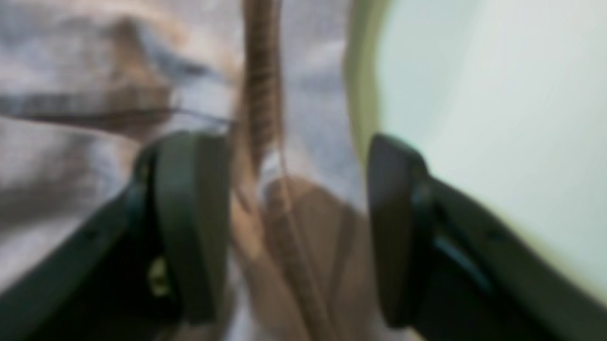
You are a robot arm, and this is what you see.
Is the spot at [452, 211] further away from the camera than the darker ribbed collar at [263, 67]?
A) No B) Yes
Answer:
A) No
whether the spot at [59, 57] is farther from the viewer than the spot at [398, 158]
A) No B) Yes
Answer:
B) Yes
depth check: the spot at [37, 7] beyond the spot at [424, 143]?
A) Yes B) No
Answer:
B) No
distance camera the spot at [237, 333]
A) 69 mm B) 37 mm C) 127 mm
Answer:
C) 127 mm
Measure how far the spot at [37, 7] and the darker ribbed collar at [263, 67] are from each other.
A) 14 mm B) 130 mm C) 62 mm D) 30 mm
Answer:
C) 62 mm
